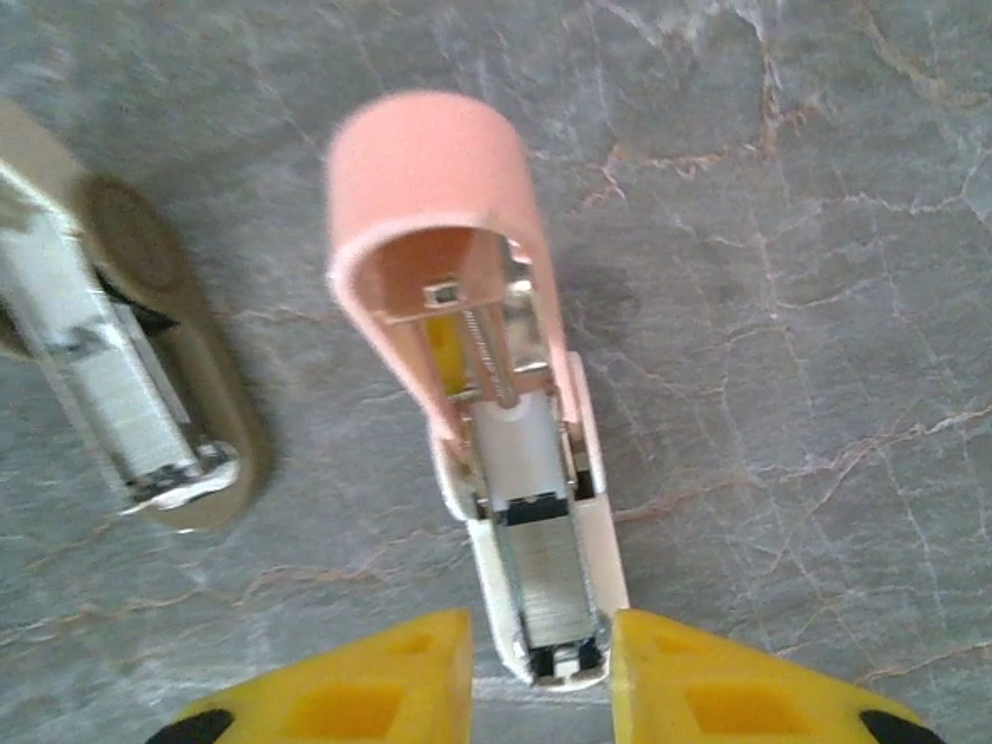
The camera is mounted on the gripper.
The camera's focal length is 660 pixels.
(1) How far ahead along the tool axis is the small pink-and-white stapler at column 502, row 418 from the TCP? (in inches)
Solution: 1.1
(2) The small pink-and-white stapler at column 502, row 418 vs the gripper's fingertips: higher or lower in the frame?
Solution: higher
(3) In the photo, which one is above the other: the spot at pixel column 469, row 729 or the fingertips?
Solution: the fingertips
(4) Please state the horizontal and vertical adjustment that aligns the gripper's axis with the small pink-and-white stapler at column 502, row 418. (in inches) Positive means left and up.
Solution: +0.3, +0.8
